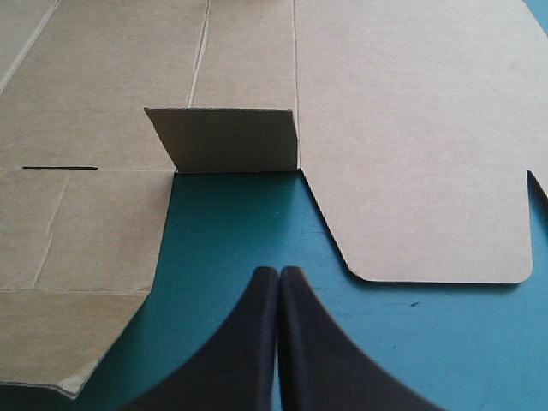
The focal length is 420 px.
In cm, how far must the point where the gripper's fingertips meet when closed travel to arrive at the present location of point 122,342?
16.6

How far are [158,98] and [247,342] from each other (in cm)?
33.3

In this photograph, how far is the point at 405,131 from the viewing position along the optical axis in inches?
14.37

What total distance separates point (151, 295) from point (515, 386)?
218 millimetres

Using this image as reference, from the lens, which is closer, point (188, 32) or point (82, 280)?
point (82, 280)

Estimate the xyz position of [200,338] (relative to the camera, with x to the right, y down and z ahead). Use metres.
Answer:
(-0.043, 0.090, 0.251)

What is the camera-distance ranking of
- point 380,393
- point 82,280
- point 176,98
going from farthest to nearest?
point 176,98, point 82,280, point 380,393

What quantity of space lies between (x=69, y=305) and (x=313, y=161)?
0.649 ft

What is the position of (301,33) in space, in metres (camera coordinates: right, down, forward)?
(0.030, -0.161, 0.450)

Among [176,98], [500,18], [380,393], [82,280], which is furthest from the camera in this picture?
[500,18]

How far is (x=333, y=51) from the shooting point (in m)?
0.43

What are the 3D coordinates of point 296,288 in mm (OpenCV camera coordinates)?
(6, 25, 103)

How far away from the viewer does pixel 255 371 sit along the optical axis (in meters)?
0.07

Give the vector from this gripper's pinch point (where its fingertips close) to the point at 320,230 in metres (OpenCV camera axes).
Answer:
(0.032, 0.000, 0.176)

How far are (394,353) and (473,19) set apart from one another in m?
0.40

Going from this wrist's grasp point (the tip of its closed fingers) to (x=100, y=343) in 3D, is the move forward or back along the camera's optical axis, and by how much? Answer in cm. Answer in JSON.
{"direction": "forward", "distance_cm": 11.9}

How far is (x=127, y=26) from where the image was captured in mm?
445

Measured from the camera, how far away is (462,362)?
0.25 metres

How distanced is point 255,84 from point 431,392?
0.28m

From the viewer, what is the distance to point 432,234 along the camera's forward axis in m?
0.30

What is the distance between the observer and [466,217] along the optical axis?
1.018ft

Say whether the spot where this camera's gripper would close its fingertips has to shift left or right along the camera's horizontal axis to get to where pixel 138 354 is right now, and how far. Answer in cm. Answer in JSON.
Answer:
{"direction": "left", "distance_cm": 7.8}

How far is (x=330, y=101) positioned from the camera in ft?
1.26

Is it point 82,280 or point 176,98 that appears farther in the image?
point 176,98

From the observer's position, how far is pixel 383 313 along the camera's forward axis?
0.26 m

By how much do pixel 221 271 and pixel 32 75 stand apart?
0.888ft
